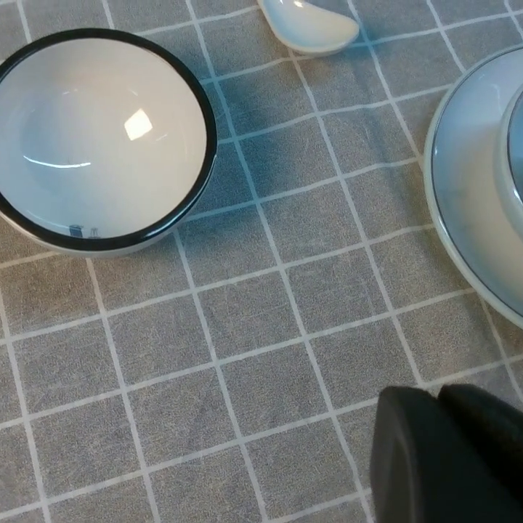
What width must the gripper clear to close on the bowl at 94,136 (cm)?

11.2

